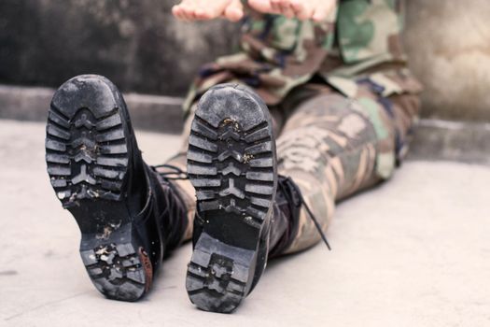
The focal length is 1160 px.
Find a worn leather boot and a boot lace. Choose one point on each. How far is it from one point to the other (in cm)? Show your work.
Worn leather boot: pixel (231, 196), depth ≈ 146.2 cm
Boot lace: pixel (301, 203), depth ≈ 163.8 cm
Offset across the image ≈ 9.9 cm
Depth offset = 163.8 − 146.2 = 17.6 cm
Straight-line distance = √(offset across the image² + depth offset²) = √(9.9² + 17.6²) = 20.2 cm
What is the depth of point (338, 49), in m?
2.175
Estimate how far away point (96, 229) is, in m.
1.514
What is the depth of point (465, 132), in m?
2.386
